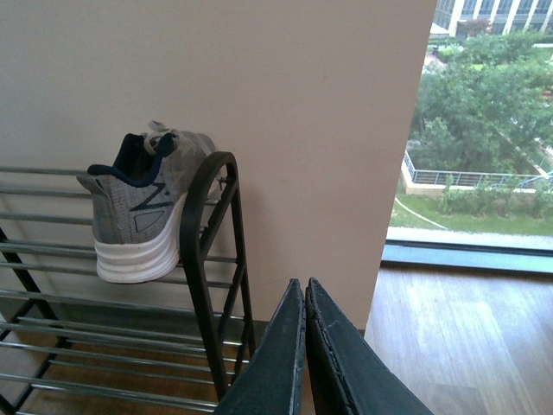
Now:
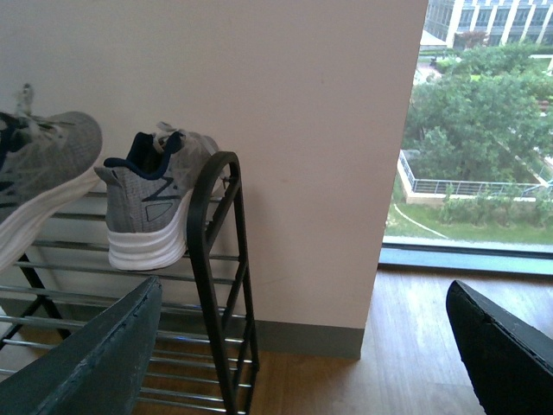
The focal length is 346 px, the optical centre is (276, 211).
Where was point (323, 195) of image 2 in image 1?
[324, 196]
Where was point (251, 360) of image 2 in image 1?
[249, 360]
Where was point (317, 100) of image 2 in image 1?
[318, 97]
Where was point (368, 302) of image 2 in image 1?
[369, 303]
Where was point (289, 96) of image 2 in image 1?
[288, 93]
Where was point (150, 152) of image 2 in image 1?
[141, 153]
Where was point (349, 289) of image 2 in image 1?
[350, 290]
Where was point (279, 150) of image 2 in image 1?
[278, 150]
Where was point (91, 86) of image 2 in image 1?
[79, 81]
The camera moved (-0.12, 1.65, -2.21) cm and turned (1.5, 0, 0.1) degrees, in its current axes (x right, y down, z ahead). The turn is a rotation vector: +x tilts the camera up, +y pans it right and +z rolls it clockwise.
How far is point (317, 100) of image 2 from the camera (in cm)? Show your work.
Match in image 1: (318, 97)
Lens distortion: small
Corrected for the turn = (318, 97) rotated by (-1.5, 0, -0.1) degrees = (317, 107)
Disparity in y = 107 − 100 = 7 px, too small to triangulate
Depth by eye ≈ 48.5 cm
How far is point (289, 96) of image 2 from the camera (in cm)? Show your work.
Match in image 1: (288, 93)
Lens distortion: small
Corrected for the turn = (288, 93) rotated by (-1.5, 0, -0.1) degrees = (288, 103)
Disparity in y = 103 − 96 = 7 px, too small to triangulate
Depth by eye ≈ 48.6 cm
